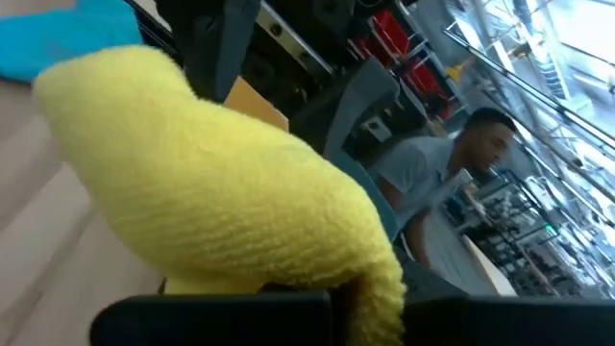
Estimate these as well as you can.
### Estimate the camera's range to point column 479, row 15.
Maybe 419.2 centimeters.

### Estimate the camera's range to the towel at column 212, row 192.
Maybe 6.7 centimeters.

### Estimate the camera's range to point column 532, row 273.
Maybe 422.2 centimeters.

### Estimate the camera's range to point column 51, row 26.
Maybe 36.9 centimeters.

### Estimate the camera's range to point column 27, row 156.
Maybe 28.3 centimeters.

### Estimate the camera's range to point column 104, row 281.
Maybe 27.3 centimeters.

